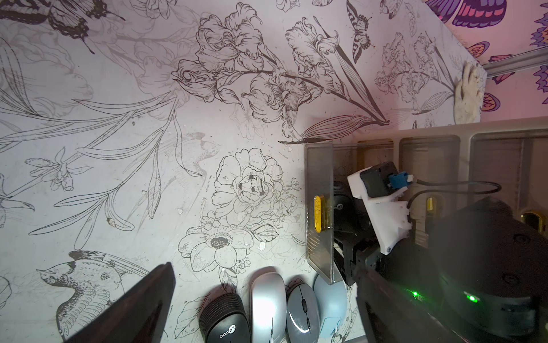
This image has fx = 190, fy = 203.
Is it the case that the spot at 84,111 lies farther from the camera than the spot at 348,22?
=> No
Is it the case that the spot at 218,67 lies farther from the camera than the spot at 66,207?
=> Yes
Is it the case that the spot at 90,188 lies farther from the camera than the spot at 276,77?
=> No
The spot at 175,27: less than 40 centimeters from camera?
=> Yes
